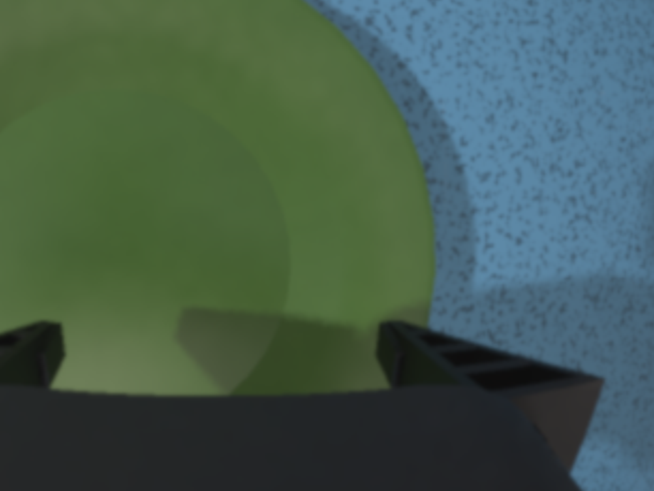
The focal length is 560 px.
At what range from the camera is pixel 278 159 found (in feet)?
0.552

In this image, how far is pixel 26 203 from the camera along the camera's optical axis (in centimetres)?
14.4

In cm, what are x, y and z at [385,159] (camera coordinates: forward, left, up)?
(16.6, -1.8, 2.6)

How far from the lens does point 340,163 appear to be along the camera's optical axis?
168 millimetres

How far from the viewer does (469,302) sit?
206mm

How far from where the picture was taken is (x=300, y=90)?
0.160 m

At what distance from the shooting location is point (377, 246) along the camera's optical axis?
172mm

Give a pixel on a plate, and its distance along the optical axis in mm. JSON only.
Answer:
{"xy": [118, 180], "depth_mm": 154}

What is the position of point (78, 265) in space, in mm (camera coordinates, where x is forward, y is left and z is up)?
(152, 72, -7)

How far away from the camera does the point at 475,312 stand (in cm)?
20.8

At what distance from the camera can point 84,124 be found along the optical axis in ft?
0.486
